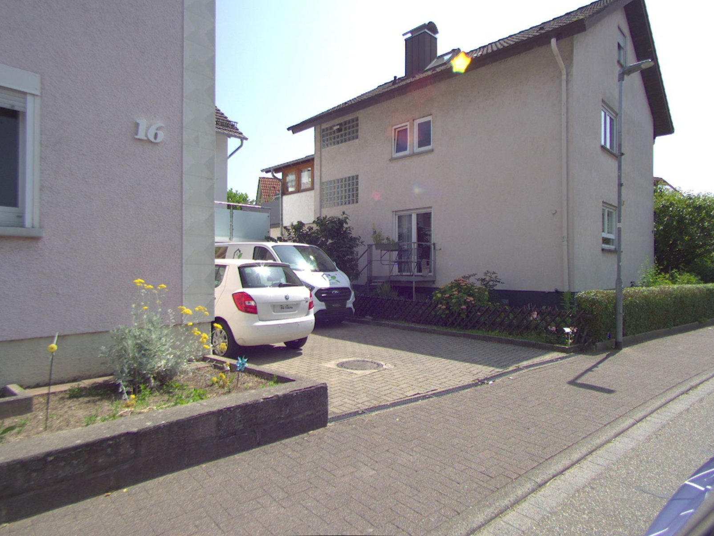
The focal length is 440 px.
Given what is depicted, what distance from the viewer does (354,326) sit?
33.5 feet

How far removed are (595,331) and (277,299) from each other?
5620mm

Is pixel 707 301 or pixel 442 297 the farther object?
pixel 707 301

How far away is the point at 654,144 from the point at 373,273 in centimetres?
1169

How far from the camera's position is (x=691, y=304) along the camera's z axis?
10486 mm

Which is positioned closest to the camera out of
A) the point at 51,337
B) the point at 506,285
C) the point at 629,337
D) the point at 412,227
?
the point at 51,337

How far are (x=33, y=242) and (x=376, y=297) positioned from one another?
8194 mm

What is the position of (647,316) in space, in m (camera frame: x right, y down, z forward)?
(5.82, 0.93, 9.09)

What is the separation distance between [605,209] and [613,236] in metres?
1.82

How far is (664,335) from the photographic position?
30.5 ft

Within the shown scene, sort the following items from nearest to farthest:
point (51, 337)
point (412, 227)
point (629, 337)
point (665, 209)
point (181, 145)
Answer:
point (51, 337), point (181, 145), point (629, 337), point (412, 227), point (665, 209)

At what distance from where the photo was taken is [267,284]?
22.7 feet

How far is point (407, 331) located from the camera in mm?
9665

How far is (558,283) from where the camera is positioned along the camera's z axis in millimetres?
11003

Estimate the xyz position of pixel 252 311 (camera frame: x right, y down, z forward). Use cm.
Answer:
(-153, 60, 644)

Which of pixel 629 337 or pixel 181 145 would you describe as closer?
pixel 181 145

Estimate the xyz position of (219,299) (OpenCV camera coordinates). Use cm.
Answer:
(-207, 45, 659)

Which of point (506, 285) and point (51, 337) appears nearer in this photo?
point (51, 337)

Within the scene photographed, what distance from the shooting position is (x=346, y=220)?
1612 cm

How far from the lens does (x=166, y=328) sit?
436 cm

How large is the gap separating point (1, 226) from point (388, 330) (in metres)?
7.31

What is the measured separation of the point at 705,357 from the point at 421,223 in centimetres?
1075

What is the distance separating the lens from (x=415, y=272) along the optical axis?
14.1 meters
